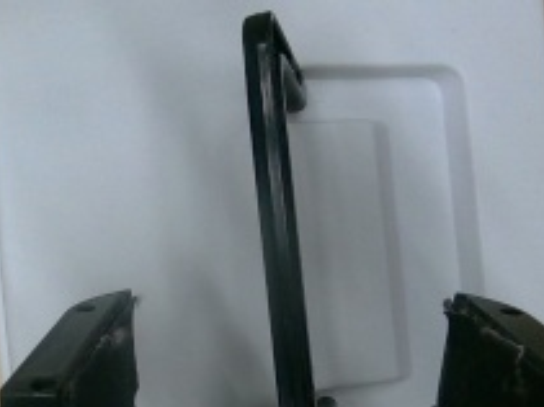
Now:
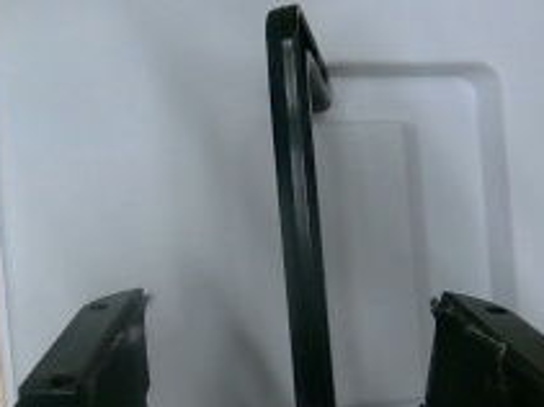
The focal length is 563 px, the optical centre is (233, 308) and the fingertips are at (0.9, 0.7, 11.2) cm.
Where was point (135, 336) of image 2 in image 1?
[121, 338]
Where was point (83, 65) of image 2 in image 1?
[73, 69]
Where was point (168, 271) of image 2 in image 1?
[157, 272]
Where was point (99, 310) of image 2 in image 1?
[85, 312]
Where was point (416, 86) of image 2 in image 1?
[385, 87]
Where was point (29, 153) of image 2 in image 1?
[23, 153]
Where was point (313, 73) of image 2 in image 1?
[287, 75]
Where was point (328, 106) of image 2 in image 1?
[303, 107]
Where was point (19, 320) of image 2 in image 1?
[15, 314]
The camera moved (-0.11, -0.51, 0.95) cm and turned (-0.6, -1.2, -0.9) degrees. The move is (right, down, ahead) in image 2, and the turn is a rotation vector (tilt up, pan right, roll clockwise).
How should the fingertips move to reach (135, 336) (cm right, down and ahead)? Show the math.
Match in image 1: (121, 338)
Lens distortion: small
With the camera's turn undone = (121, 338) rotated by (0.6, 1.2, 0.9) degrees = (133, 330)
Shift in y = 330 - 336 = -6 px, too small to triangulate
Depth ~ 9.6 cm
Right of the camera = (x - centre x) * depth / focal length = (135 - 233) * 9.6 / 563 = -1.7 cm
Down from the camera = (y - centre y) * depth / focal length = (336 - 308) * 9.6 / 563 = 0.5 cm
From the fingertips = (right, down, depth) - fingertips = (-1.7, 0.5, 9.6) - (0.9, 0.7, 11.2) = (-2.6, -0.2, -1.6) cm
Between the fingers? maybe
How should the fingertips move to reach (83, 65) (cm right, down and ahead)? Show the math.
Match in image 1: (73, 69)
Lens distortion: small
With the camera's turn undone = (73, 69) rotated by (0.6, 1.2, 0.9) degrees = (89, 61)
Shift in x = 89 - 83 = 6 px, too small to triangulate
Depth ~ 14.3 cm
Right of the camera = (x - centre x) * depth / focal length = (83 - 233) * 14.3 / 563 = -3.8 cm
Down from the camera = (y - centre y) * depth / focal length = (65 - 308) * 14.3 / 563 = -6.2 cm
From the fingertips = (right, down, depth) - fingertips = (-3.8, -6.2, 14.3) - (0.9, 0.7, 11.2) = (-4.7, -6.9, 3.1) cm
Between the fingers? no
